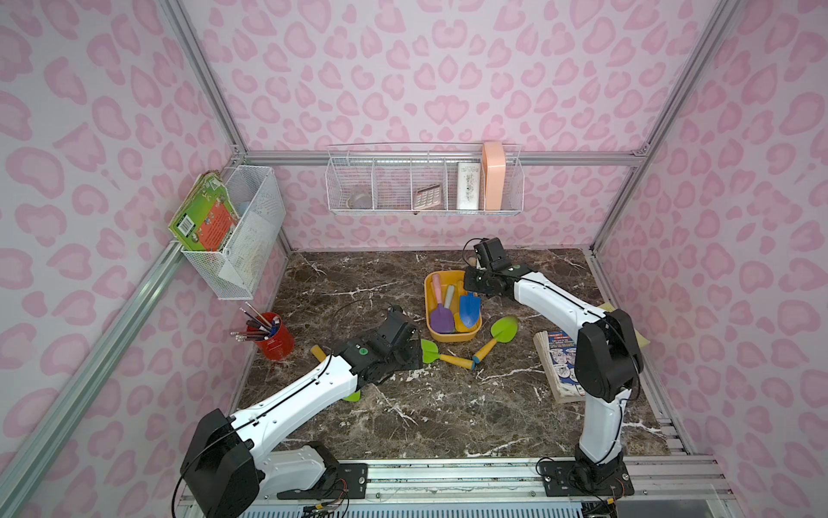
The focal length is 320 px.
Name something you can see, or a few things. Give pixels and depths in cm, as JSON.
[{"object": "green shovel yellow handle", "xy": [503, 329], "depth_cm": 101.3}, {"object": "purple shovel pink handle", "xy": [442, 320], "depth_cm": 101.6}, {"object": "small calculator on shelf", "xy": [430, 196], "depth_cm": 96.0}, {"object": "red pen cup", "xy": [275, 340], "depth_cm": 88.5}, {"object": "white box on shelf", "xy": [468, 174], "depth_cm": 93.6}, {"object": "pink box on shelf", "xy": [495, 160], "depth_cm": 82.8}]
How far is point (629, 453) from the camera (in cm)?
78.8
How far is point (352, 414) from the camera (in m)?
0.850
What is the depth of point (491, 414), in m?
0.849
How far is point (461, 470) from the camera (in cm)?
76.7
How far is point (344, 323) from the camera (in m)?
1.034
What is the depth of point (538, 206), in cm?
113.3
